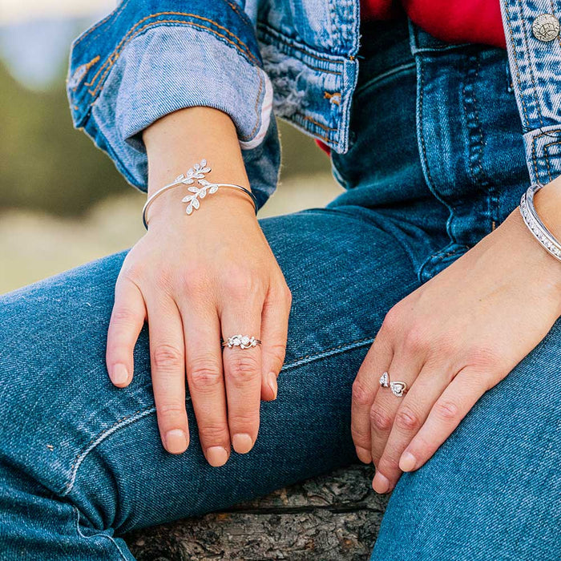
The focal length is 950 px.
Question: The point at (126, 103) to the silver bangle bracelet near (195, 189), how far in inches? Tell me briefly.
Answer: My estimate is 3.5 inches.

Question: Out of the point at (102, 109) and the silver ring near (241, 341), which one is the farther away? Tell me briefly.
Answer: The point at (102, 109), I'd say.

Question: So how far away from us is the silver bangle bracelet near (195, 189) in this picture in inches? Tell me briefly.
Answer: Its depth is about 21.0 inches.

